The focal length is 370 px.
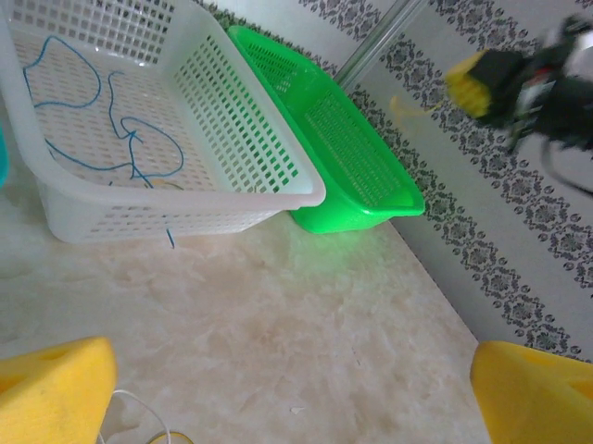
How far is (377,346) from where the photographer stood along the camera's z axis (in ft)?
1.463

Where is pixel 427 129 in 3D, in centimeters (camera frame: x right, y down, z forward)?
(27.7, -19.4, 73.2)

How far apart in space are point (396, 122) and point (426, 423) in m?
0.576

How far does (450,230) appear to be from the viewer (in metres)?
0.717

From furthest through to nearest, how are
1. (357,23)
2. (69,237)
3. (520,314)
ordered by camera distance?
(357,23) > (520,314) > (69,237)

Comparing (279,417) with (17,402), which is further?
(279,417)

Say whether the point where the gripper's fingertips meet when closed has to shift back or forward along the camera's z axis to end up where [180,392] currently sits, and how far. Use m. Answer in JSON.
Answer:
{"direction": "forward", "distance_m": 0.173}

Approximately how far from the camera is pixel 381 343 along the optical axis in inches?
17.82

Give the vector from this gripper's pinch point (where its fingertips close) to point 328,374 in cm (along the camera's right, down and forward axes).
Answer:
(3.8, 11.7, 27.4)

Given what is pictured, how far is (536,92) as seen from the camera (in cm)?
31.4

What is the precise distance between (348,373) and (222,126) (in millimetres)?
322

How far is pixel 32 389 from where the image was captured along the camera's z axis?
67 mm

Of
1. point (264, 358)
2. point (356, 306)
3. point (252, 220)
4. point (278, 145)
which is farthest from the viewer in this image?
point (356, 306)

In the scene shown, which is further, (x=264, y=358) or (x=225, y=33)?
(x=225, y=33)

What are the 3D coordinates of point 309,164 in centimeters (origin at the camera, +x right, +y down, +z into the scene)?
(2.0, -6.5, 39.1)

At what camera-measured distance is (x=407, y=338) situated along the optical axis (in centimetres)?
49.6

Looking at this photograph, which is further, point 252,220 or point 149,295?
point 252,220

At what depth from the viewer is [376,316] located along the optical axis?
48.3 centimetres

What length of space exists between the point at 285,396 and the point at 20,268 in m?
0.231

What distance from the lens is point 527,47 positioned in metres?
0.616

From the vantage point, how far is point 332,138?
0.693 m

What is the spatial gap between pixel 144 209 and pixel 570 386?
0.245 m

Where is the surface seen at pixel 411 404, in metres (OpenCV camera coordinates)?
(0.140, 0.207, 0.417)

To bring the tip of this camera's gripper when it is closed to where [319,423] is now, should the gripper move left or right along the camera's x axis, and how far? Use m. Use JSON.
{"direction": "right", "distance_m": 0.025}

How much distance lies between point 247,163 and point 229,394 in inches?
9.76

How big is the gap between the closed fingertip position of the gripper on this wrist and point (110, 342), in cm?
21.5

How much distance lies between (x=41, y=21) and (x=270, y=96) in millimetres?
262
